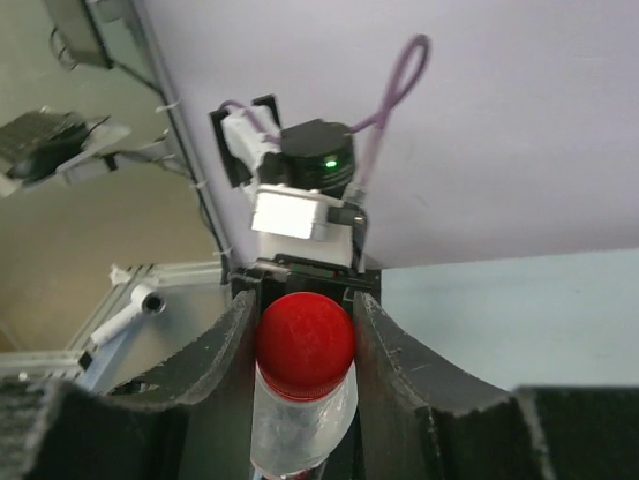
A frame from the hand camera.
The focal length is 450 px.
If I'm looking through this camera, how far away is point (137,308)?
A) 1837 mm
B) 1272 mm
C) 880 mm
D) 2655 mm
C
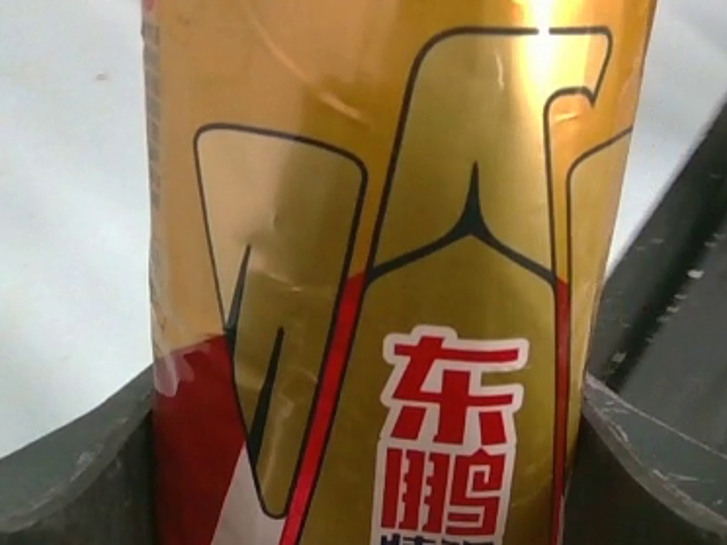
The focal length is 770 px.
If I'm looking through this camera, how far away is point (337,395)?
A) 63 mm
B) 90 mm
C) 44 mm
B
